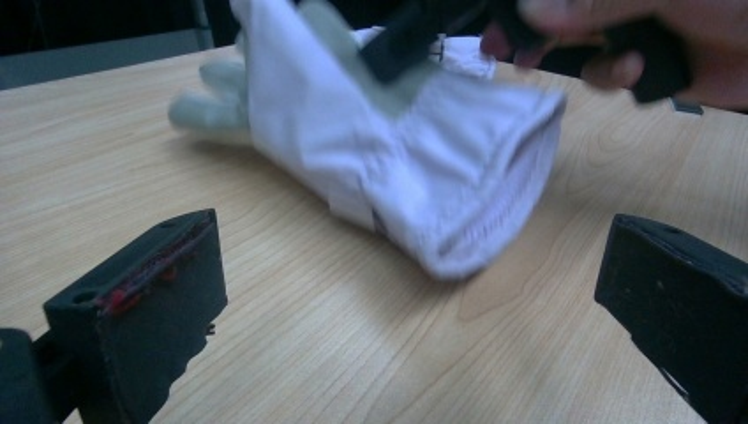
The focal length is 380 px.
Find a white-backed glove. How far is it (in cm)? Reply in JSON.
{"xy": [424, 151], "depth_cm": 17.9}
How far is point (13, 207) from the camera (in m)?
0.22
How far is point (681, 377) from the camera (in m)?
0.07
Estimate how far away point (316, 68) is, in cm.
19.5
